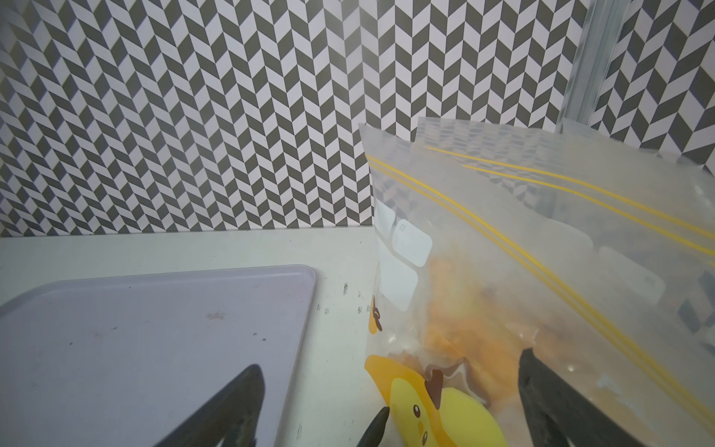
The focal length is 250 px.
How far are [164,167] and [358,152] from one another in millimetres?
362

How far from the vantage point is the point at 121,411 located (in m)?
0.214

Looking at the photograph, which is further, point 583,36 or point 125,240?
point 125,240

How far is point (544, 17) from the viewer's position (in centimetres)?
34.4

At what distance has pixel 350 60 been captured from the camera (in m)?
0.375

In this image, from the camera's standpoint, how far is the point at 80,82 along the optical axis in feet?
1.296

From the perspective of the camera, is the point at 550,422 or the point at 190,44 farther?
the point at 190,44

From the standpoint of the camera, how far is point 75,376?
241mm

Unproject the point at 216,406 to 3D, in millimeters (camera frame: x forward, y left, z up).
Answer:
(72, 44, -47)

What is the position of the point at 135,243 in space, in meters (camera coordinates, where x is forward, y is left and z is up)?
(0.444, 0.415, -0.023)

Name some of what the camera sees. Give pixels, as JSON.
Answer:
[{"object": "cookies", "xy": [464, 320]}]

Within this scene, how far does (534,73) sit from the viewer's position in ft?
1.237

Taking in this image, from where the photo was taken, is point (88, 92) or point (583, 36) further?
point (88, 92)

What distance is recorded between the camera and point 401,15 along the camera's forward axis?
0.348m

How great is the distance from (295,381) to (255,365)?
0.554 ft

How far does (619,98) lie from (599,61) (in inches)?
2.17

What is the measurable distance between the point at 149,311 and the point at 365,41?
1.457 ft

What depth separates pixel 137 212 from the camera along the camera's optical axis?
1.630 feet
